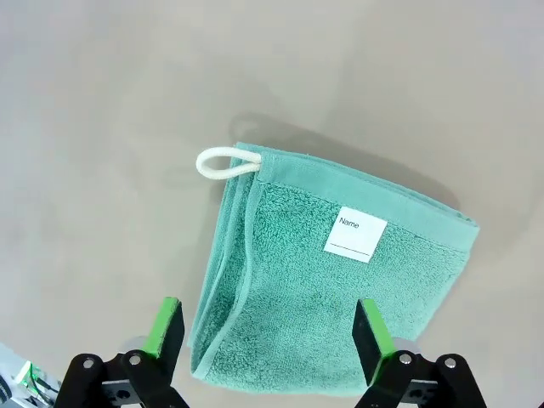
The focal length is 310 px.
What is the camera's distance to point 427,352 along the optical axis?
241 millimetres

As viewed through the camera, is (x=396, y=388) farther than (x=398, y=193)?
No

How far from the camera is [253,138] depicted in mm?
183

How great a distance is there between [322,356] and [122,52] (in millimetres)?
250

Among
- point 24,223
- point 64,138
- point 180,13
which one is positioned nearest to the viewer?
point 180,13

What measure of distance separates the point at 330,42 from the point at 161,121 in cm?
11.5

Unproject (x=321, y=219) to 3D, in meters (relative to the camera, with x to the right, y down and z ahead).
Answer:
(0.027, 0.005, 0.171)

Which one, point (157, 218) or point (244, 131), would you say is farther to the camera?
point (157, 218)

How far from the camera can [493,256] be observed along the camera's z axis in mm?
206

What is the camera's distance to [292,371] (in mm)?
199

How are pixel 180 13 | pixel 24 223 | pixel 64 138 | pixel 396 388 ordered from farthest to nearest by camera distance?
1. pixel 24 223
2. pixel 64 138
3. pixel 180 13
4. pixel 396 388

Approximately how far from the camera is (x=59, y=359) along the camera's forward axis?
27.1 centimetres

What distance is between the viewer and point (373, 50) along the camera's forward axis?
162 millimetres

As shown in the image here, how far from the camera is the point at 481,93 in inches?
6.51

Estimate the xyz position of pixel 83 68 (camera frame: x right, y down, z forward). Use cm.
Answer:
(-13.1, -9.8, 16.8)

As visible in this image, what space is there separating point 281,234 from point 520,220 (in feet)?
0.654

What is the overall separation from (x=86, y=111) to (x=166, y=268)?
128 millimetres

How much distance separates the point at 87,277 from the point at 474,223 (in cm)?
30.0

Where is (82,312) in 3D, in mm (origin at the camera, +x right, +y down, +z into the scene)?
(-180, 96, 240)

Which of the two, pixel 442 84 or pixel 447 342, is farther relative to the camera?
pixel 447 342

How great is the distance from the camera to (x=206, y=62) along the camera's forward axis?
168 millimetres

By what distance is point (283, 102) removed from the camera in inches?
6.91

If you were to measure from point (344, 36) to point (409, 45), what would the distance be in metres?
0.042
